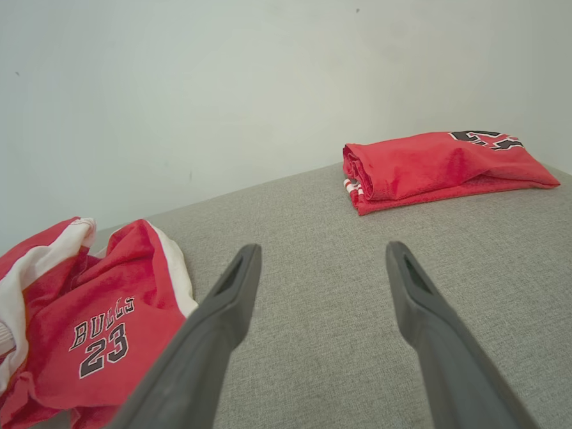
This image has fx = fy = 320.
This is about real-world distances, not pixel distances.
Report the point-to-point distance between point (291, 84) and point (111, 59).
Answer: 11.7 inches
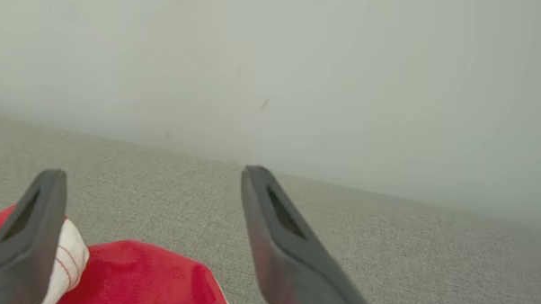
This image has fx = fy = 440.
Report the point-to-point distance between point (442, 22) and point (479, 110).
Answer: 3.8 inches
